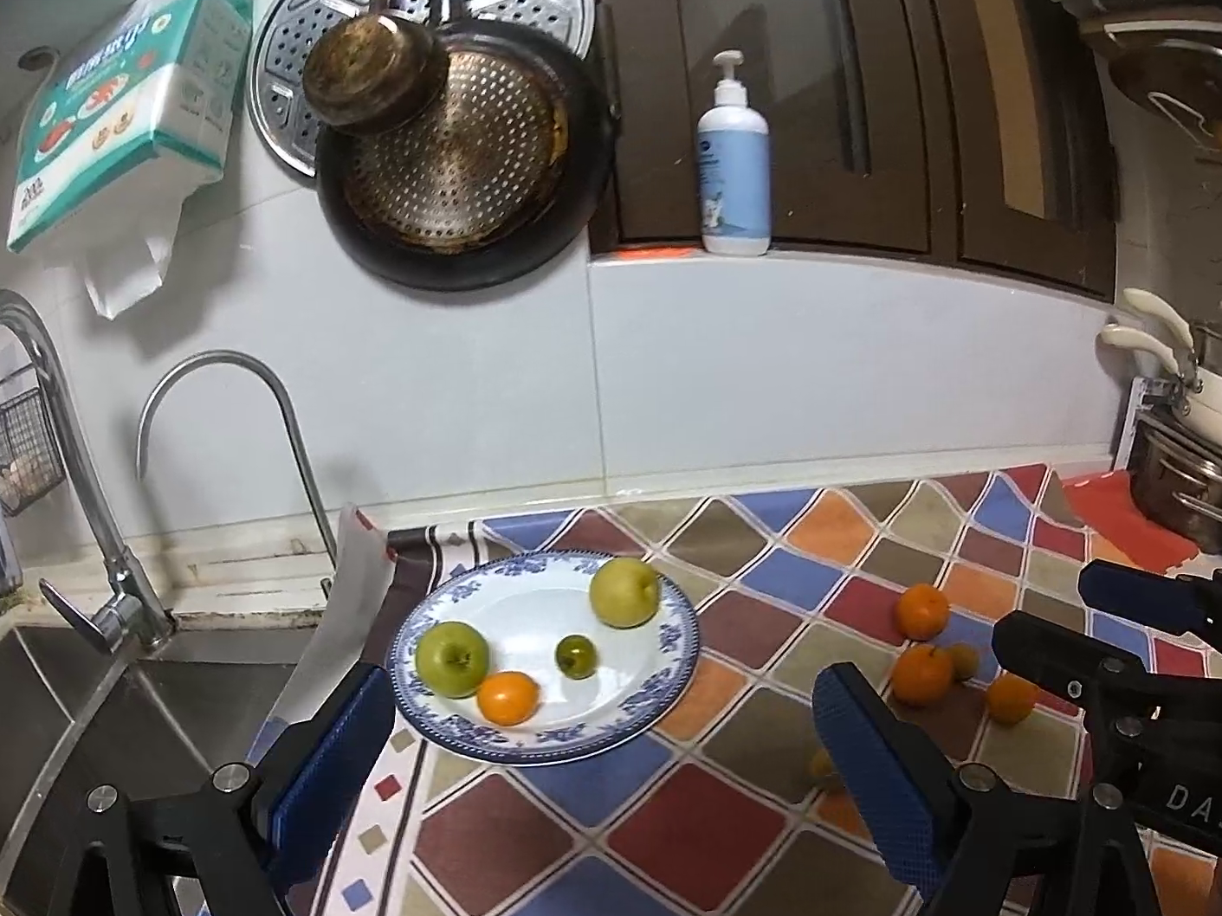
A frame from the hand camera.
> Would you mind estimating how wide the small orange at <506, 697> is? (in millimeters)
37
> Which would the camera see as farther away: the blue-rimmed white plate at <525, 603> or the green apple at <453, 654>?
blue-rimmed white plate
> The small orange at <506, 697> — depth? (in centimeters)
29.8
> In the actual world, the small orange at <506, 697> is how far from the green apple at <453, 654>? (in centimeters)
4.5
